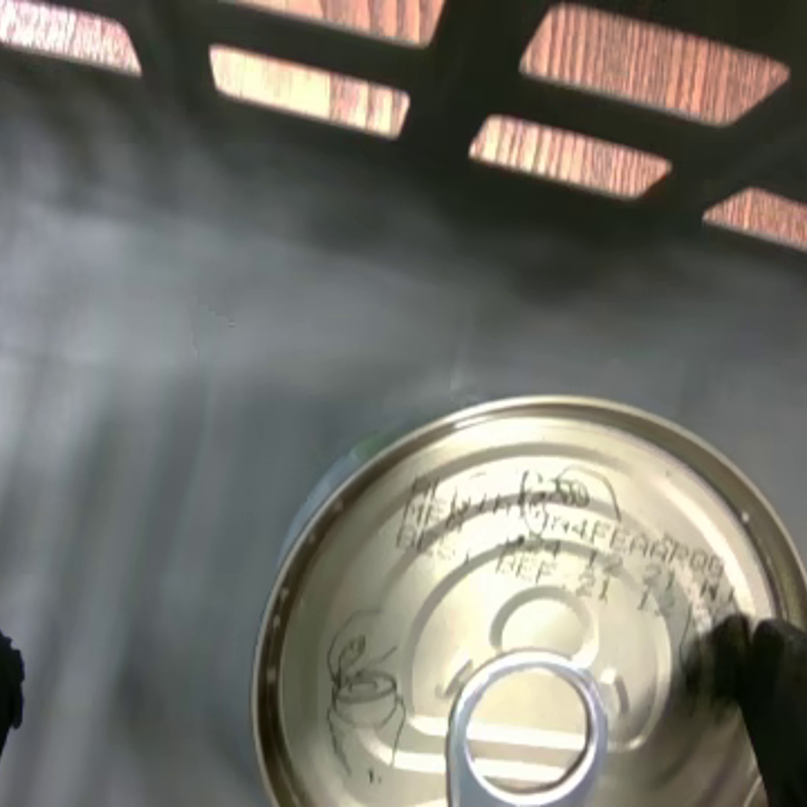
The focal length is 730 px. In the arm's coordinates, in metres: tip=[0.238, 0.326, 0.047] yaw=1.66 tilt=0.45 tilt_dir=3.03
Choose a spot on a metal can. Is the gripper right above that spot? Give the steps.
Metal can: pixel (550, 527)
Spot straight below the gripper: (372, 662)
Gap right in the picture ≈ 0.023 m
Gap up in the picture ≈ 0.018 m
Picture right, in the arm's axes = (cos(yaw), sin(yaw)) = (cos(1.66), sin(1.66)) = (-0.089, 0.996)
Picture up, in the arm's axes = (-sin(yaw), cos(yaw)) = (-0.996, -0.089)
Move = gap right * picture right + gap up * picture up = 0.023 * (-0.089, 0.996) + 0.018 * (-0.996, -0.089) = (-0.020, 0.021) m
New position = tip + move = (0.238, 0.326) + (-0.020, 0.021) = (0.218, 0.347) m
Length of the move = sqrt((-0.020)^2 + 0.021^2) = 0.029 m
Lined up (within 0.02 m)? 0.029 >= 0.02, so no
